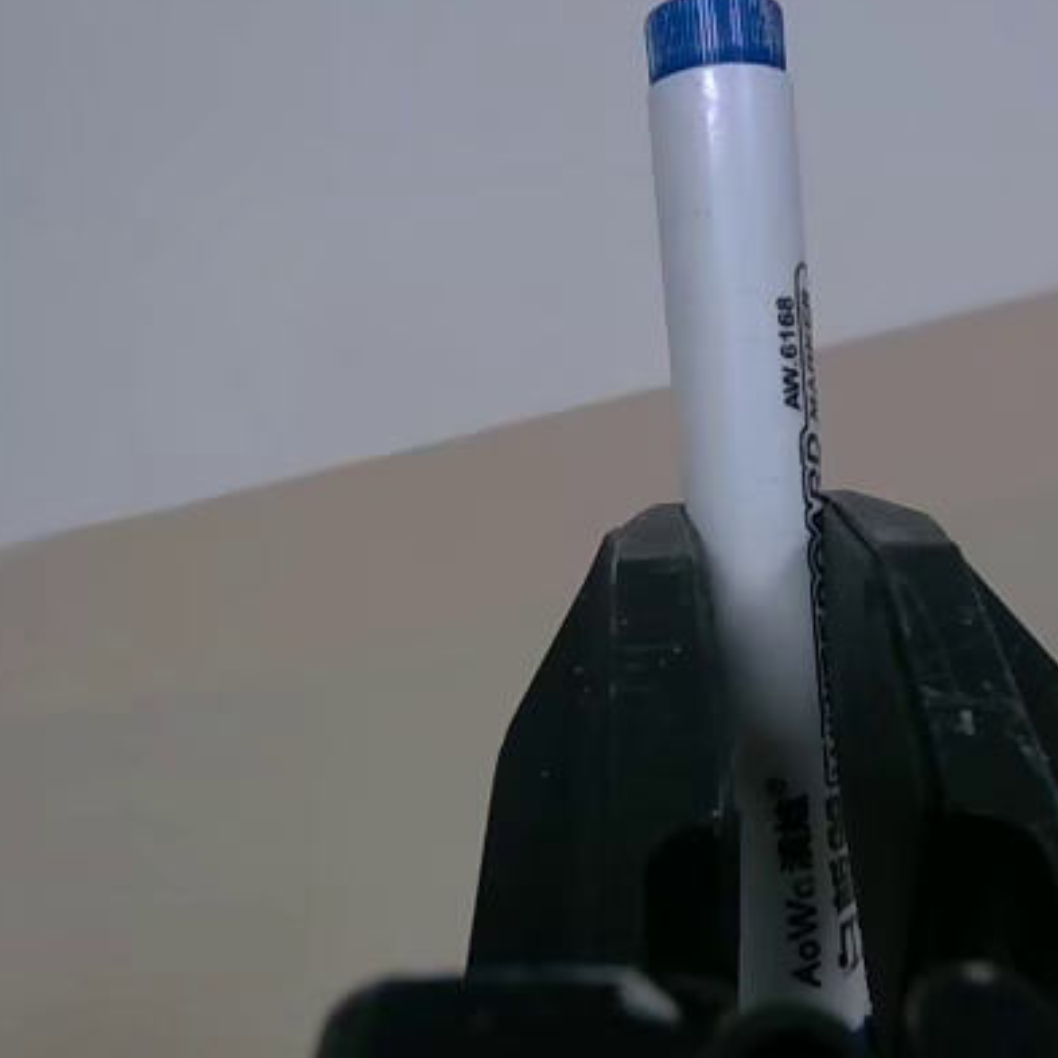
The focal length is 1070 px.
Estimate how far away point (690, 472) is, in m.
0.09
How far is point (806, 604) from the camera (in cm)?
9.1
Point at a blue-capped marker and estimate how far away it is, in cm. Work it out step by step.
Position in the image: (738, 359)
Edges: (686, 515), (823, 504)
Apparent size = √((823 − 686)² + (515 − 504)²) = 137 px
True size ≈ 1.2 cm
Distance from the camera = focal length × true size ÷ apparent size = 1070 × 1.2 ÷ 137 = 9.4 cm
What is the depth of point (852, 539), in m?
0.08
